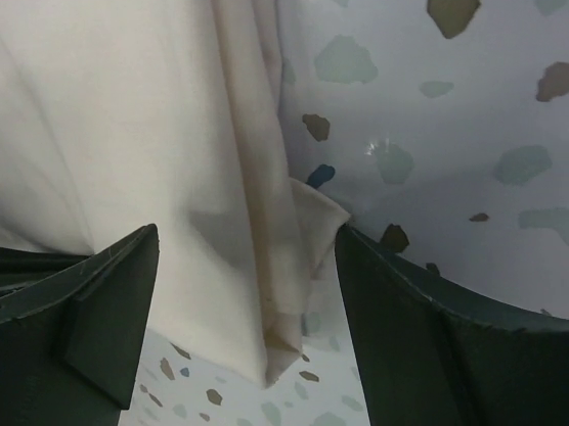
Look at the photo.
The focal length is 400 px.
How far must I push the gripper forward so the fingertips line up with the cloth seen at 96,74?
47 millimeters
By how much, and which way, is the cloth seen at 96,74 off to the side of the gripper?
left by 56 millimeters
